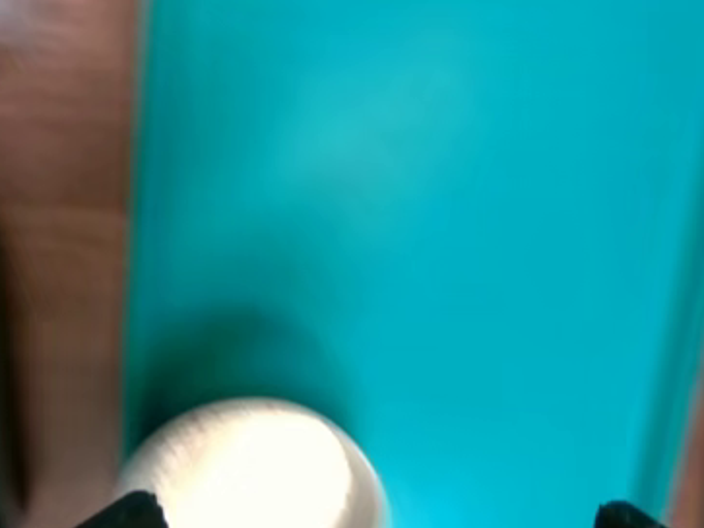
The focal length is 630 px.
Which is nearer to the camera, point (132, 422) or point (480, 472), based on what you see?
point (132, 422)

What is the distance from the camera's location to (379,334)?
0.325 meters

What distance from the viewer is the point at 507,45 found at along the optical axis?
313mm

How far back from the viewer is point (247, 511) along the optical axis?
1.034 ft

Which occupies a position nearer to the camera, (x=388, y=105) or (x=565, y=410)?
(x=388, y=105)

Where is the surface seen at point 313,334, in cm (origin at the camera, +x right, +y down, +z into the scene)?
(-1.9, 3.6, 32.0)

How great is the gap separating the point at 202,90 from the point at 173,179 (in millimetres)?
42

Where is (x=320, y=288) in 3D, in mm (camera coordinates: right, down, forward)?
(-15, 12, 317)

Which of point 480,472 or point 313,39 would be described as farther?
point 480,472

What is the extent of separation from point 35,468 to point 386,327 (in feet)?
0.615

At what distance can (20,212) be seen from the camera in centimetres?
29.2

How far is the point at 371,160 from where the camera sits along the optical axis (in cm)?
31.1

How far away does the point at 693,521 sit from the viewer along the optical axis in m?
0.381

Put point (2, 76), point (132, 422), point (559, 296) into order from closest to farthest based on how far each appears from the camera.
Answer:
point (2, 76) < point (132, 422) < point (559, 296)

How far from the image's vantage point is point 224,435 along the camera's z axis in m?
0.305

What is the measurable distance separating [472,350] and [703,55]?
0.198m

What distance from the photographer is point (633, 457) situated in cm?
36.3

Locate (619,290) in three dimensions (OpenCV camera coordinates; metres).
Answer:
(0.149, 0.015, 0.344)

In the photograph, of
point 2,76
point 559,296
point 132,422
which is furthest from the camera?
point 559,296

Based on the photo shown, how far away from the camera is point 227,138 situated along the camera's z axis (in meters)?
0.299

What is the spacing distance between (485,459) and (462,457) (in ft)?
0.046

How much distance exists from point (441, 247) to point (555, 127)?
0.280 ft

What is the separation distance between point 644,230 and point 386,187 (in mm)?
148
